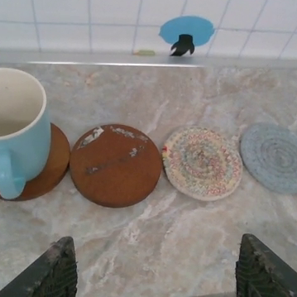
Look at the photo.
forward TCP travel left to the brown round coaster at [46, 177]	23.3 cm.
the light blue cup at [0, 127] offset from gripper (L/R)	16.4 cm left.
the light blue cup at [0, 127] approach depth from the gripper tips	24.1 cm.
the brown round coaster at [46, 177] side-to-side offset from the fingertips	12.0 cm left.
